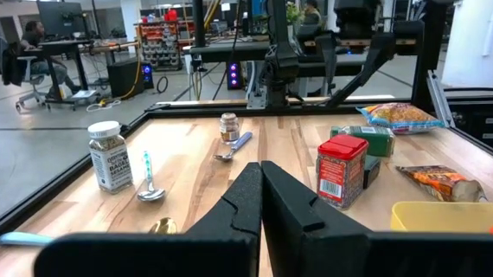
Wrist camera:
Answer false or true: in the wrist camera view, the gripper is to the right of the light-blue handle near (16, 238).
true
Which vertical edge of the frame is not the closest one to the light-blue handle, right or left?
right
